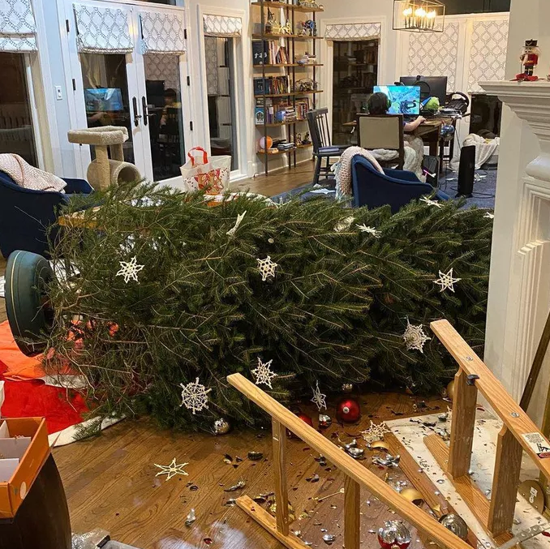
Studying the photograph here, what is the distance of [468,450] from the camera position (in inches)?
88.4

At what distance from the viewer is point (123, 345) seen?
9.02ft

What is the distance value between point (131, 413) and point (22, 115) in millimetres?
4191

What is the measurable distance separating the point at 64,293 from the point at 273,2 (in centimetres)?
756

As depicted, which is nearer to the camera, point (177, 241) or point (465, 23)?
point (177, 241)

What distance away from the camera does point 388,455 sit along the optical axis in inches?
98.0

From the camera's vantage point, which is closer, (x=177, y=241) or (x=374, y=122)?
(x=177, y=241)

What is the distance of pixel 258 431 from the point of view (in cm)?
270

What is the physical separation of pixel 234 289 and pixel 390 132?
4.35 meters

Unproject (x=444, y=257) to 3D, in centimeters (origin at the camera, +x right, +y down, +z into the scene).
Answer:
(79, -8, 297)

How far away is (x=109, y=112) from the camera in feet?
22.7

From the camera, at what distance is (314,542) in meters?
2.04

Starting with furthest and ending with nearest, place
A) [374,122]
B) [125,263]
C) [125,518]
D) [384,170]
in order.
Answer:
[374,122], [384,170], [125,263], [125,518]

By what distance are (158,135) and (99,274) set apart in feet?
17.4

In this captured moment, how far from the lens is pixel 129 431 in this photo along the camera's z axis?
2.74 metres

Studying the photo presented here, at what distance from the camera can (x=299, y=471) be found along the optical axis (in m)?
2.42

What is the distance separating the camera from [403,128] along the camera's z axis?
653 cm

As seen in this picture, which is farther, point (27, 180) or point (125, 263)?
point (27, 180)

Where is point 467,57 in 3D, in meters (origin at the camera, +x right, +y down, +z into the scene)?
(2.98, -3.36, 9.82)

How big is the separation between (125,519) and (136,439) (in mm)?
525

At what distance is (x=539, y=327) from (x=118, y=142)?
4.50m

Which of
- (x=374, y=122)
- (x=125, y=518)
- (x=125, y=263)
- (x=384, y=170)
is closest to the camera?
(x=125, y=518)

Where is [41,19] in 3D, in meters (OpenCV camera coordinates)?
(-2.11, -2.31, 5.82)
